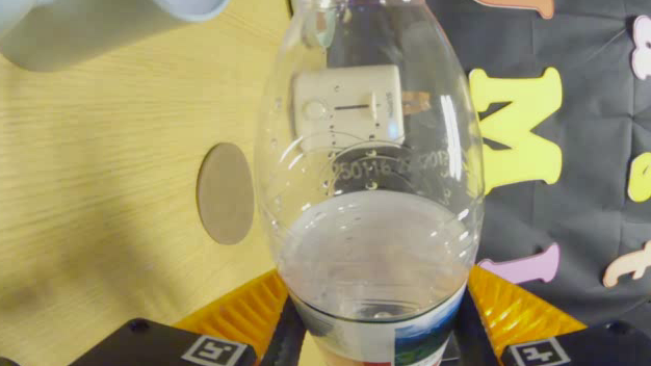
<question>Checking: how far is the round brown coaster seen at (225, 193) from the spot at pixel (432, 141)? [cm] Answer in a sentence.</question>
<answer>In the real scene, the round brown coaster seen at (225, 193) and the spot at pixel (432, 141) are separated by 32.2 centimeters, point to point.</answer>
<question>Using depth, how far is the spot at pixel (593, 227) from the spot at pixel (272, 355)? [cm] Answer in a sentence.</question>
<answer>The spot at pixel (272, 355) lies at a distance from the spot at pixel (593, 227) of about 111.0 centimeters.</answer>
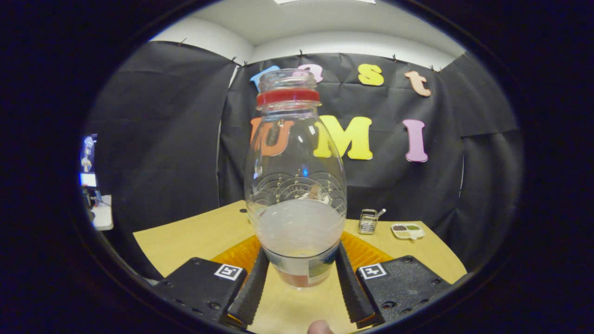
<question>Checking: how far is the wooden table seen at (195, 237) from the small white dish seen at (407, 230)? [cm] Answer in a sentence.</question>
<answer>In the real scene, the wooden table seen at (195, 237) and the small white dish seen at (407, 230) are separated by 85.2 centimeters, point to point.</answer>
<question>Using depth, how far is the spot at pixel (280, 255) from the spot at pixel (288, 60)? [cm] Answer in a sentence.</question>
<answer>The spot at pixel (288, 60) lies at a distance from the spot at pixel (280, 255) of about 153.4 centimeters.</answer>
